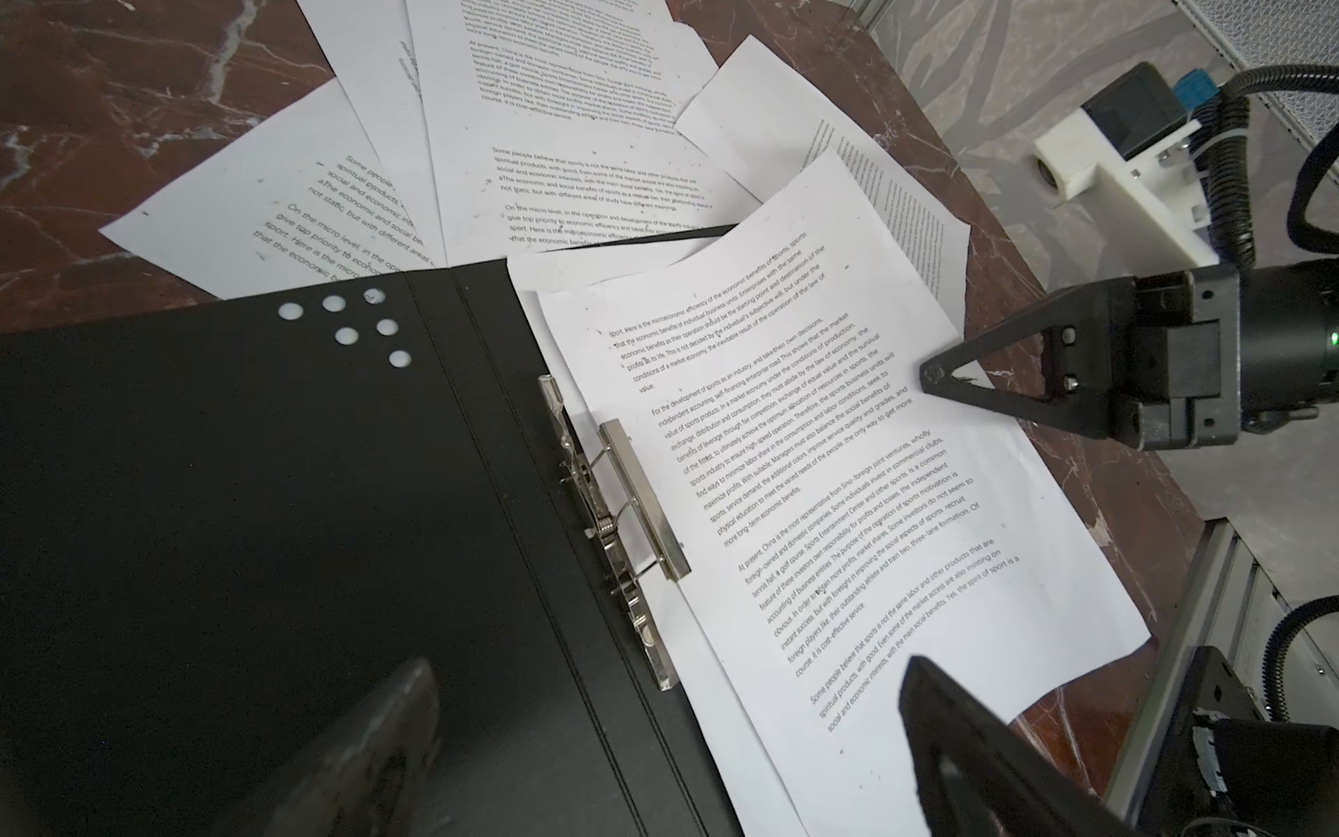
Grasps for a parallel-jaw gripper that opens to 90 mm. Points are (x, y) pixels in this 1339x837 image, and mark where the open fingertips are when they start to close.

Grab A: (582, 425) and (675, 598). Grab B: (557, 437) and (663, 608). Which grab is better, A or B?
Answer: A

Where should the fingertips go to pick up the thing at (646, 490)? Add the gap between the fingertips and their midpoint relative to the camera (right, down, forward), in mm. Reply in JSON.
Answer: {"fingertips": [[590, 418], [674, 604]], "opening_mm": 86, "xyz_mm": [-17, 38, 211]}

